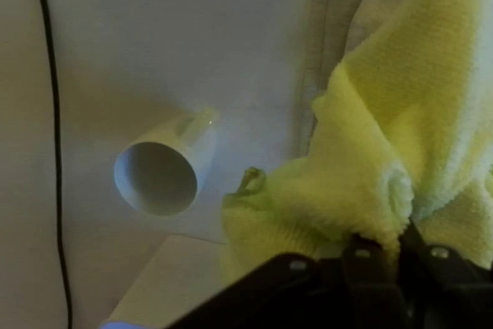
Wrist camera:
The white mug at pixel x=162, y=164 has a width of 7.6 cm.
The z-distance from the camera to the white mug at pixel x=162, y=164 is 49.1 cm.
Based on the photo, the length of the white mug at pixel x=162, y=164 is estimated at 11.7 cm.
